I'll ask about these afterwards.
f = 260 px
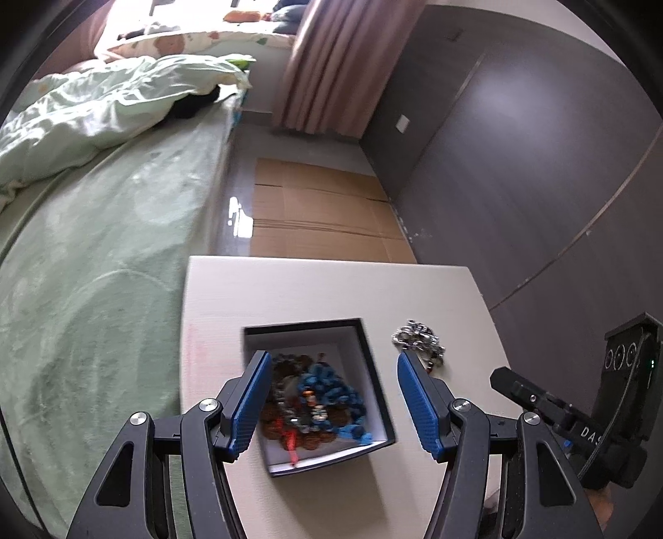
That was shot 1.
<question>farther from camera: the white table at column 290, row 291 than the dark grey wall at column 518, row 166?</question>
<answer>no</answer>
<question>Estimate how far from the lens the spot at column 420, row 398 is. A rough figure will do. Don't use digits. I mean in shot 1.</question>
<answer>eighty-four millimetres</answer>
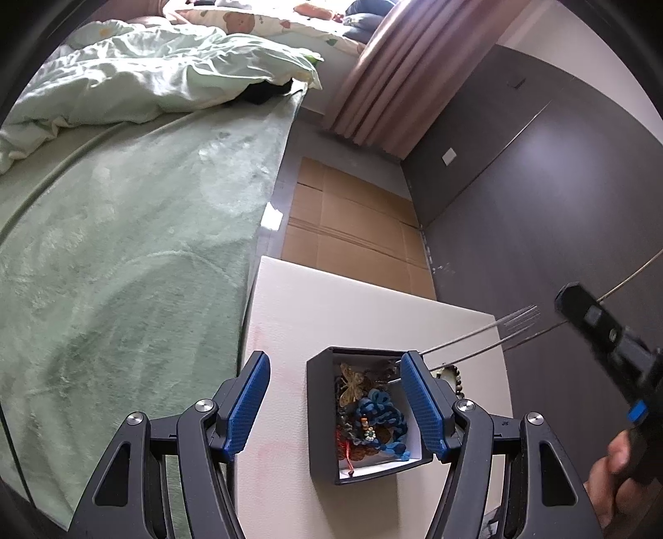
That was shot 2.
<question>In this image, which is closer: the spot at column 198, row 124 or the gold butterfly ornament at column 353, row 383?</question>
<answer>the gold butterfly ornament at column 353, row 383</answer>
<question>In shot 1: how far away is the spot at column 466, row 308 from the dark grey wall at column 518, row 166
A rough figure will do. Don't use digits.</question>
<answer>five hundred seventy-three millimetres</answer>
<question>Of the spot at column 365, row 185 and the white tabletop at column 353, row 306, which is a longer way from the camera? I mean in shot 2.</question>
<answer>the spot at column 365, row 185</answer>
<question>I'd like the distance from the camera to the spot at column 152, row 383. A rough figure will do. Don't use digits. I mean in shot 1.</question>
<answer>one hundred seventy-eight millimetres</answer>
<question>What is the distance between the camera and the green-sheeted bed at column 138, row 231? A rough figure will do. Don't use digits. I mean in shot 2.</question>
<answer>two hundred twenty millimetres</answer>
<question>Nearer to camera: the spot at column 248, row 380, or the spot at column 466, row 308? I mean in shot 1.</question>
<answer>the spot at column 248, row 380</answer>
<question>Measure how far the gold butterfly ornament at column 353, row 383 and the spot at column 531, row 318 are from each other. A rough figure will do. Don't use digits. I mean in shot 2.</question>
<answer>seven hundred twelve millimetres</answer>
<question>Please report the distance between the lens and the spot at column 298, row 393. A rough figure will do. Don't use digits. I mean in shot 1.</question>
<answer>one hundred ninety-three millimetres</answer>
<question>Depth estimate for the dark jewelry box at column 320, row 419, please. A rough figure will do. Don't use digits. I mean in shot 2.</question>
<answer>one hundred ninety-two millimetres</answer>
